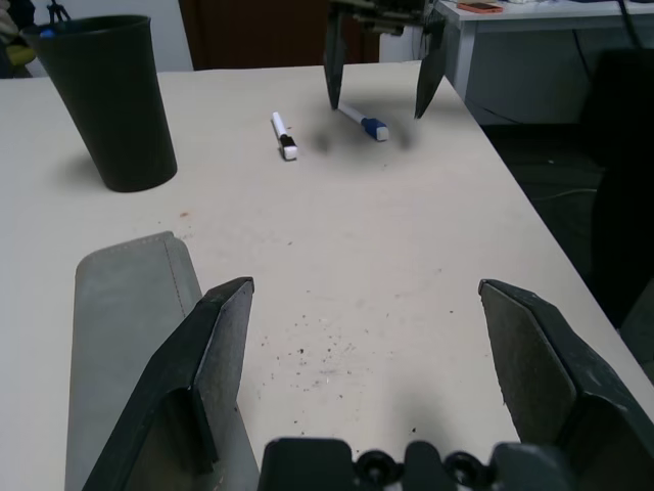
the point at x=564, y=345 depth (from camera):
3.2 inches
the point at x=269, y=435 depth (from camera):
6.2 inches
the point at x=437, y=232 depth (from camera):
10.0 inches
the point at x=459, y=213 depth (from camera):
10.7 inches
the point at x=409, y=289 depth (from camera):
8.5 inches
